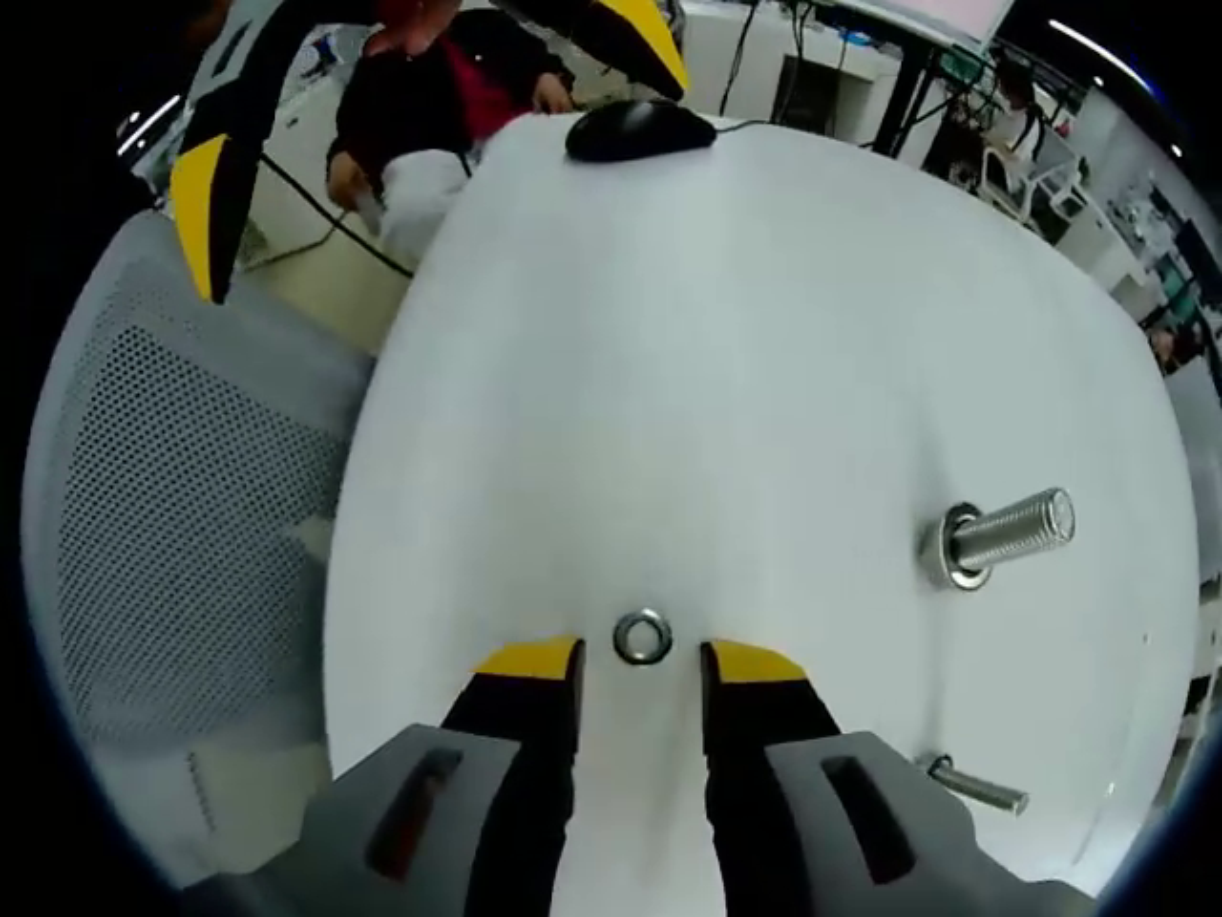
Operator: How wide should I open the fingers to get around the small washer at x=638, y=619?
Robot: approximately 0.018 metres
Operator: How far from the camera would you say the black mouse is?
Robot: approximately 0.194 metres
